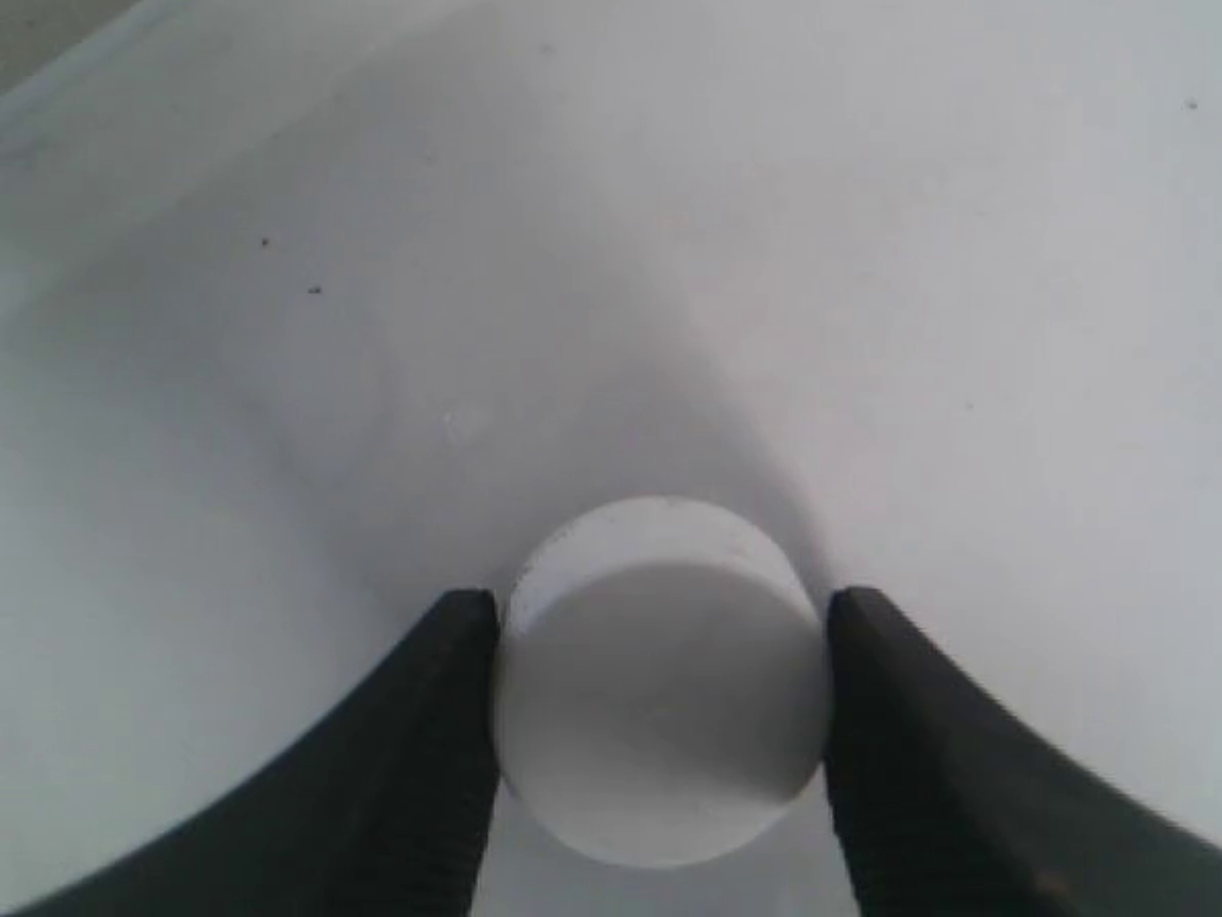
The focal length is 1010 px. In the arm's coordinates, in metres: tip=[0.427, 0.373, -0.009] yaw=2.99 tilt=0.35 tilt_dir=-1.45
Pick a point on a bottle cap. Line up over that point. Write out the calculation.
Bottle cap: at (661, 702)
Spot straight below the gripper: (666, 668)
Gap right in the picture ~ -0.001 m
Gap up in the picture ~ -0.002 m
Picture right, in the arm's axes = (cos(yaw), sin(yaw)) = (cos(2.99), sin(2.99)) = (-0.989, 0.151)
Picture up, in the arm's axes = (-sin(yaw), cos(yaw)) = (-0.151, -0.989)
Move = gap right * picture right + gap up * picture up = -0.001 * (-0.989, 0.151) + (-0.002) * (-0.151, -0.989) = (0.001, 0.002) m
Target = tip + move = (0.427, 0.373) + (0.001, 0.002) = (0.428, 0.375) m
Distance to move = sqrt(0.001**2 + 0.002**2) = 0.002 m
Lined up before moving (within 0.02 m)? 0.002 < 0.02, so yes
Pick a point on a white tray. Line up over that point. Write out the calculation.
White tray: at (923, 241)
Spot straight below the gripper: (666, 668)
Gap right in the picture ~ 0.031 m
Gap up in the picture ~ 0.052 m
Picture right, in the arm's axes = (cos(yaw), sin(yaw)) = (cos(2.99), sin(2.99)) = (-0.989, 0.151)
Picture up, in the arm's axes = (-sin(yaw), cos(yaw)) = (-0.151, -0.989)
Move = gap right * picture right + gap up * picture up = 0.031 * (-0.989, 0.151) + 0.052 * (-0.151, -0.989) = (-0.039, -0.047) m
Target = tip + move = (0.427, 0.373) + (-0.039, -0.047) = (0.388, 0.326) m
Distance to move = sqrt((-0.039)**2 + (-0.047)**2) = 0.061 m
Lined up before moving (within 0.02 m)? 0.061 >= 0.02, so no
